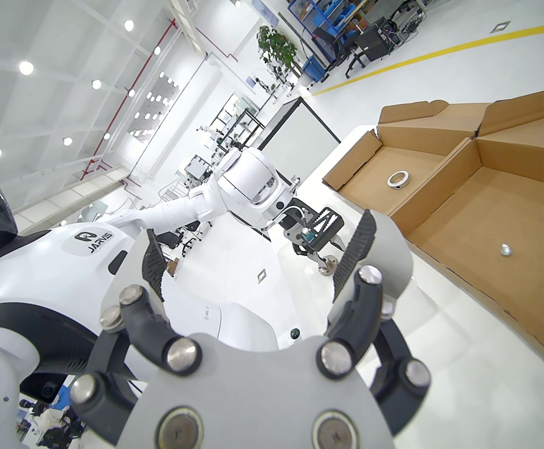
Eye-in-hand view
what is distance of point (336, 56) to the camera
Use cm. Looks like 368.5 cm.
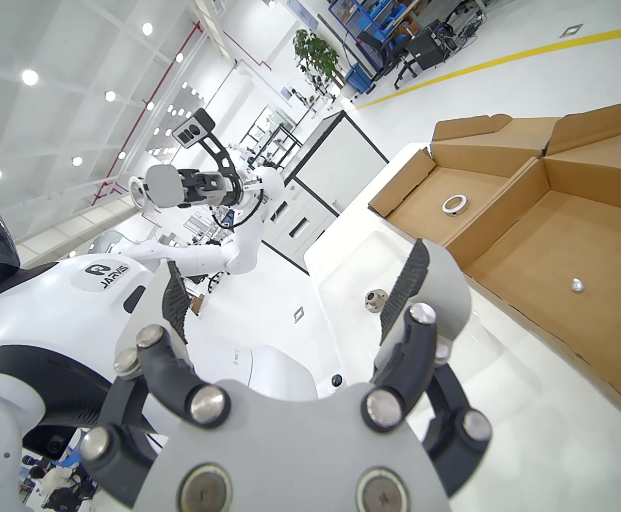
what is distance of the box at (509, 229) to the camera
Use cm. Looks like 37.7 cm.
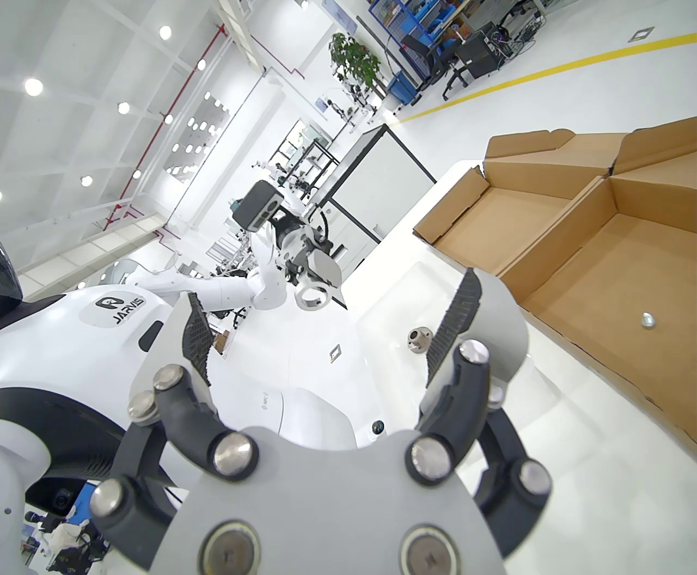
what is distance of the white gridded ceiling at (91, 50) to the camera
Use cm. Looks like 307.6 cm.
